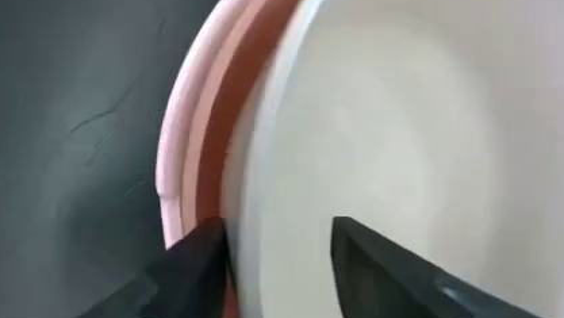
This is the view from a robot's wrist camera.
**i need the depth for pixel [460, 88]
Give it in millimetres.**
Estimated at 167 mm.

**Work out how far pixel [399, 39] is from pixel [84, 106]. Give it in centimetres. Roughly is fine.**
Best guess: 12 cm.

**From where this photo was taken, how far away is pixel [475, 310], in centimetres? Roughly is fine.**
Close to 6 cm.

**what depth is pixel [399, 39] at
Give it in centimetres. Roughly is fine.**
15 cm or so.

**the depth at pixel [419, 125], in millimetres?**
166 mm from the camera.

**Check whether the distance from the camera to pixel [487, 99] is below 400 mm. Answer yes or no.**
Yes.

